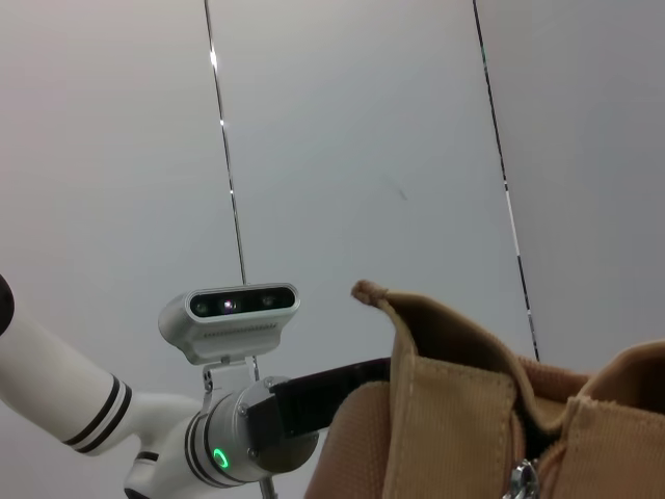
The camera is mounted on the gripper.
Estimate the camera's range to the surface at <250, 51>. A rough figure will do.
About 83 cm.
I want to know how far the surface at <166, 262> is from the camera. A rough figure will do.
77 cm.
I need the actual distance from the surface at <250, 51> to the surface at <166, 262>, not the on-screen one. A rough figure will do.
Estimated: 30 cm.
